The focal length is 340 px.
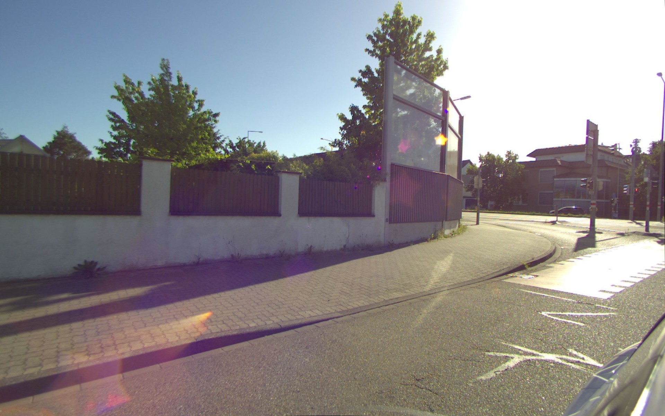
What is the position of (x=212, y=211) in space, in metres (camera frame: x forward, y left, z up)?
(7.22, 2.43, -0.15)

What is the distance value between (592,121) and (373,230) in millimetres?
21376

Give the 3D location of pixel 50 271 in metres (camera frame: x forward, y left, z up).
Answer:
(5.58, 4.50, -1.06)

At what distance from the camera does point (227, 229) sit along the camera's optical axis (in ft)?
24.2

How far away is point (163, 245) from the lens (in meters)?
6.58

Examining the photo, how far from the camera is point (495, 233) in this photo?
1480 centimetres

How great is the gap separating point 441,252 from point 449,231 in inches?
190

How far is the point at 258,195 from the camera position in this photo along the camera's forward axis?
25.8 feet

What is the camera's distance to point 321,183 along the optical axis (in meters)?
8.99

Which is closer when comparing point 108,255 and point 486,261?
point 108,255

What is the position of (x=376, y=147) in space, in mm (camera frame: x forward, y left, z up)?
(12591, -1781, 1998)

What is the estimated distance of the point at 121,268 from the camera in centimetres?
617

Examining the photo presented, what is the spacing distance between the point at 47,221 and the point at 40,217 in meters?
0.11

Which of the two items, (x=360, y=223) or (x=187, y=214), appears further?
(x=360, y=223)

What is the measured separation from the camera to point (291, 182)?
8.31 meters

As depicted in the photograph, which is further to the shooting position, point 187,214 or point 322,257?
point 322,257

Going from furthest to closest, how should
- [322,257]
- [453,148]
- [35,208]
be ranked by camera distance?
[453,148]
[322,257]
[35,208]

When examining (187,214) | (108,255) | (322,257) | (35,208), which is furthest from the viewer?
(322,257)

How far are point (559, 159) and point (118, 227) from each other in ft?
221

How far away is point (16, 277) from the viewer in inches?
210

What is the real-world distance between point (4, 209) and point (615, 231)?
77.6 ft

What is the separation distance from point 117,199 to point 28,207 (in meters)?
1.22

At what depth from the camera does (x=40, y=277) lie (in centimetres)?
548
